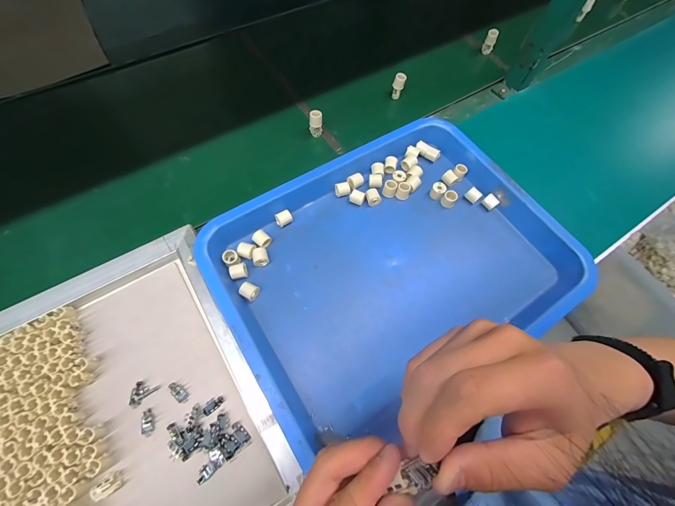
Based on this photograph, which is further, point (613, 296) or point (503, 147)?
point (613, 296)

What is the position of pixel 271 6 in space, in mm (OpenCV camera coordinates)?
(-237, -891, 1078)

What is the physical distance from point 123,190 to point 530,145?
3.168 ft

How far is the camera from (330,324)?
37.4 cm

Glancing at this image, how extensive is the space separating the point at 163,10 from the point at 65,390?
3.293 feet

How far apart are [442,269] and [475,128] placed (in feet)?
2.19

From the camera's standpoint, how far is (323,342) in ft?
1.20

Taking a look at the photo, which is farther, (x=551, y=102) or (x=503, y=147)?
(x=503, y=147)

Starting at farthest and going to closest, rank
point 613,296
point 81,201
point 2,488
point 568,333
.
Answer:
point 568,333 → point 613,296 → point 81,201 → point 2,488

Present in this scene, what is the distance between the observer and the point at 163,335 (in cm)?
36.5

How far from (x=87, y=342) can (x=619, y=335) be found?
148.5 centimetres

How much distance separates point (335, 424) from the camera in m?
0.33

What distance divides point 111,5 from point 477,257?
1025mm

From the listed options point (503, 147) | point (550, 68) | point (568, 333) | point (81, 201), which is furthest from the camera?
point (568, 333)

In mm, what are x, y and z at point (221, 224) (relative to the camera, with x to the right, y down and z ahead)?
(-151, -37, 389)

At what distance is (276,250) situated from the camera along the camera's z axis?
1.354ft

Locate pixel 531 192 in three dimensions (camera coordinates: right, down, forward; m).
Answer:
(0.583, -0.181, 0.896)

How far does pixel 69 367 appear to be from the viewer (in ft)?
1.07

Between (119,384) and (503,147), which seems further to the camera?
(503,147)

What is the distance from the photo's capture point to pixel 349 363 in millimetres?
359

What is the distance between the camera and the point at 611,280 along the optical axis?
100.4cm

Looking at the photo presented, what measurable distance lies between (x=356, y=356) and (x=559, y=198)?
2.746 feet

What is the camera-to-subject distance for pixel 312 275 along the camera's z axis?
0.40 meters
